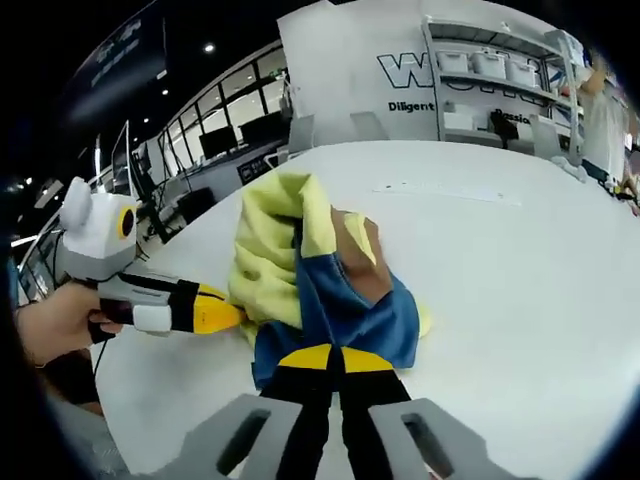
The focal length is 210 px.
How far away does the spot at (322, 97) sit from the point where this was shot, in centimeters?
about 201.4 cm
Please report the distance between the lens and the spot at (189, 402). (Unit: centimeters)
about 11.9 cm
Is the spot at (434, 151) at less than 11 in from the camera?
no
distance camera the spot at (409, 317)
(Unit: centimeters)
about 13.8 cm
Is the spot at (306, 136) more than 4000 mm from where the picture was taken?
no
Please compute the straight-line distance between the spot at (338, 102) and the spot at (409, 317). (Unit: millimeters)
about 2621 mm
